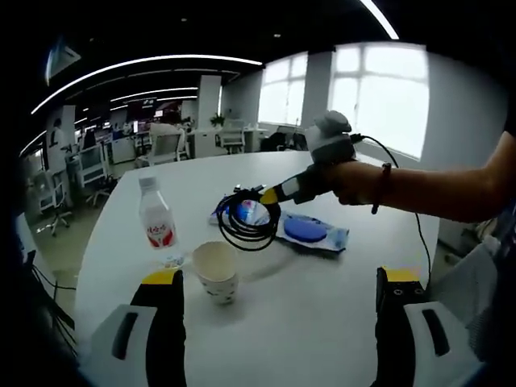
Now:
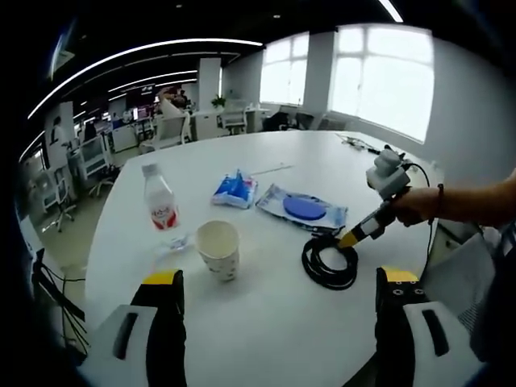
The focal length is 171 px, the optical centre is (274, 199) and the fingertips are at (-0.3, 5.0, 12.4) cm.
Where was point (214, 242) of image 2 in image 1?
[212, 264]
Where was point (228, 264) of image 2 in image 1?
[227, 287]
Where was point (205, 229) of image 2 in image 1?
[203, 250]
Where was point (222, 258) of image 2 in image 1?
[221, 281]
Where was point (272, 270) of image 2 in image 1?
[273, 293]
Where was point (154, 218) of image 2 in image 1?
[149, 234]
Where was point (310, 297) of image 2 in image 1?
[311, 320]
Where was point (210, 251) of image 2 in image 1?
[208, 273]
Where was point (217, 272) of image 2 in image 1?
[215, 295]
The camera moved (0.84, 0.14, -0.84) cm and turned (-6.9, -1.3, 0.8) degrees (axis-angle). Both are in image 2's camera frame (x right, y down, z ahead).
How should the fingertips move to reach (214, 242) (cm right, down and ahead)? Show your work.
Same point in image 1: (212, 264)
Lens distortion: small
Corrected for the turn = (212, 264) rotated by (6.9, 1.3, -0.8) degrees = (219, 242)
Parallax in x = 219 - 214 = 5 px, too small to triangulate
Estimated depth ≈ 23.3 cm
Right of the camera ≈ -8.8 cm
Down from the camera ≈ 6.3 cm
From the fingertips = (right, down, depth) - fingertips = (-8.8, 6.3, 23.3) - (-0.3, 5.0, 12.4) = (-8.5, 1.3, 10.9) cm
Between the fingers? no
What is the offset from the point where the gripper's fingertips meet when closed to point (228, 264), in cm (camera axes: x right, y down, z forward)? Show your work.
Same point in image 1: (227, 287)
Lens distortion: too large to triangulate
Estimated depth ≈ 21.7 cm
Right of the camera ≈ -6.3 cm
Down from the camera ≈ 9.0 cm
From the fingertips = (right, down, depth) - fingertips = (-6.3, 9.0, 21.7) - (-0.3, 5.0, 12.4) = (-6.0, 4.0, 9.3) cm
Between the fingers? no
